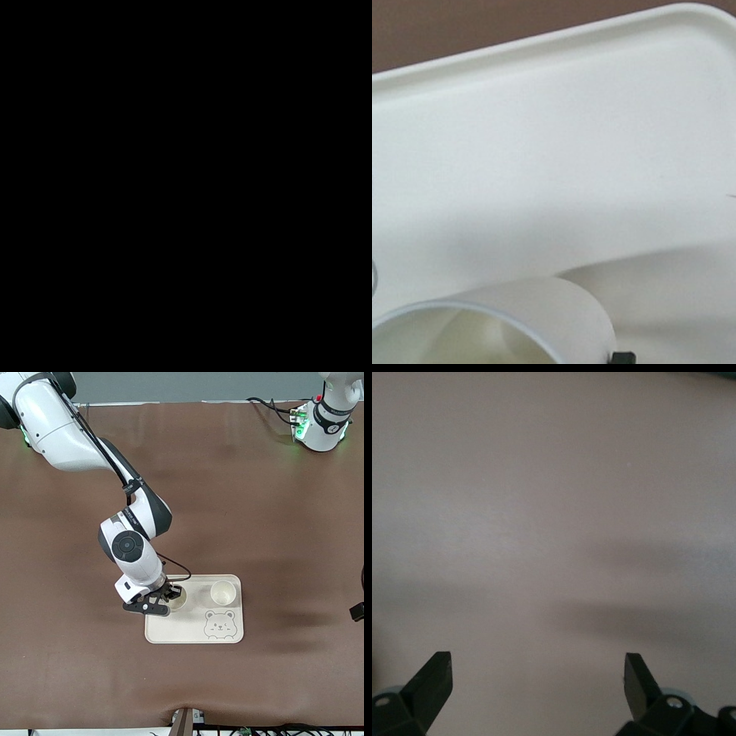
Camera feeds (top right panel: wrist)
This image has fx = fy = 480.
(1) Which would the camera see as farther away: pixel (702, 255) or pixel (409, 151)?
Solution: pixel (409, 151)
(2) Give an estimate of the distance between pixel (409, 151) and pixel (584, 290). (in cm)
Solution: 10.4 cm
(3) Camera distance of pixel (652, 56) in cm?
Solution: 19.8 cm
(4) For the log: distance between pixel (702, 255) and pixel (652, 56) in cm?
Solution: 8.5 cm
(5) Find the depth of pixel (469, 316). (in cm)
Solution: 19.9 cm
(6) distance from camera to pixel (584, 290) in cm?
Solution: 20.6 cm
(7) what depth is pixel (635, 23) at
(in cm)
Solution: 19.6 cm
